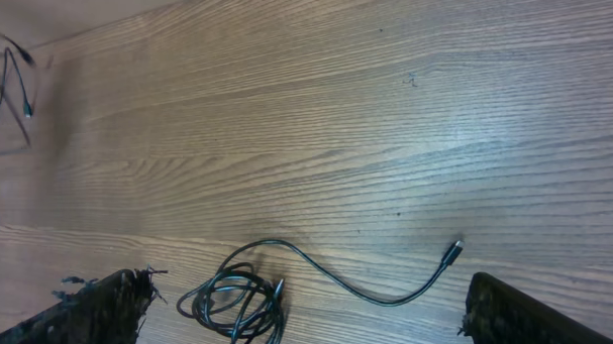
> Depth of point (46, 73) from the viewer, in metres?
around 0.662 metres
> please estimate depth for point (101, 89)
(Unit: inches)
around 23.2 inches
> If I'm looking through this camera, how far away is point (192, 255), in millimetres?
around 481 millimetres
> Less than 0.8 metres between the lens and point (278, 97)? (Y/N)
Y
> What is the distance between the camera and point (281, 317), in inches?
around 16.0 inches
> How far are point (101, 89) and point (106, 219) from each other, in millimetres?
around 234 millimetres
